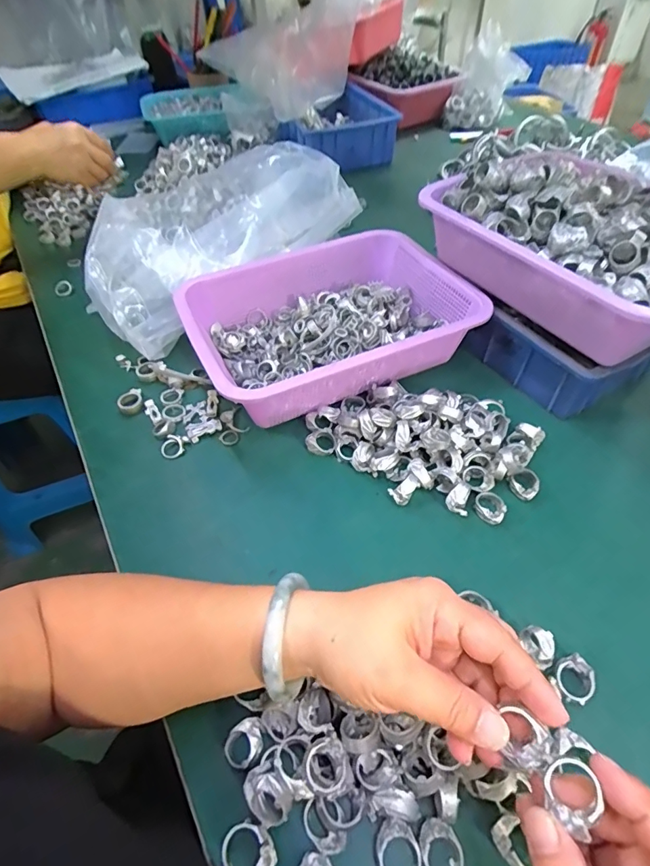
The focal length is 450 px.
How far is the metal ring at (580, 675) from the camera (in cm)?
30.4
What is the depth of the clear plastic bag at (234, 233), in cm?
60.8
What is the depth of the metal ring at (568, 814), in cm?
19.0
